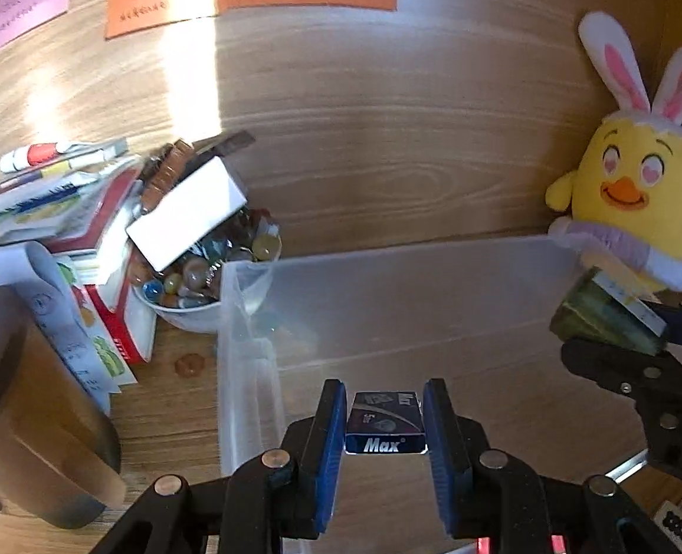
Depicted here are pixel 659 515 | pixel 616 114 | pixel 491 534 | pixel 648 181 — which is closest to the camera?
pixel 491 534

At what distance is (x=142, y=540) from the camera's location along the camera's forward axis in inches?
1.98

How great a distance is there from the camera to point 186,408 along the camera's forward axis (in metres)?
0.206

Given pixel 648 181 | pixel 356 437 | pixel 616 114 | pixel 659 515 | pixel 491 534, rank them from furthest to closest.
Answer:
pixel 616 114 > pixel 648 181 > pixel 659 515 > pixel 356 437 > pixel 491 534

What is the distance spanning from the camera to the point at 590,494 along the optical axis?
0.169 ft

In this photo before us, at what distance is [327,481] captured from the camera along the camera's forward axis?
0.235 ft

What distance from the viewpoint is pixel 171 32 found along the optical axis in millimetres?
188

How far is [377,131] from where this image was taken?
0.275 meters

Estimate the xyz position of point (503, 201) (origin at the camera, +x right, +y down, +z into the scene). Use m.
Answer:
(0.167, -0.081, 0.345)

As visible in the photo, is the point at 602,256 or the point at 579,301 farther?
the point at 602,256

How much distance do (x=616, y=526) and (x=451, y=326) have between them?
0.212 m

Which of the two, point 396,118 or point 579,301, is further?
point 396,118

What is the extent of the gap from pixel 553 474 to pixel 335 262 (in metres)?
0.179

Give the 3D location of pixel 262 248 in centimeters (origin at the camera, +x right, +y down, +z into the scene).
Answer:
(-5.2, -1.9, 23.6)

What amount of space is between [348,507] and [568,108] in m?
0.391

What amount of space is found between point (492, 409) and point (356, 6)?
29.1 cm

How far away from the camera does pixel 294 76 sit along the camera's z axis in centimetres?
23.4

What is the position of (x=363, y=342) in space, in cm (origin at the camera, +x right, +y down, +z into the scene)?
(1.5, 4.3, 24.0)

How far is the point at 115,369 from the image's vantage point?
8.08 inches

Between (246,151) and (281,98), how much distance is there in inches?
1.87

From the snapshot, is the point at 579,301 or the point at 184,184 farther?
the point at 184,184

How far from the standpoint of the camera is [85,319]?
176mm

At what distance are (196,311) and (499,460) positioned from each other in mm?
182
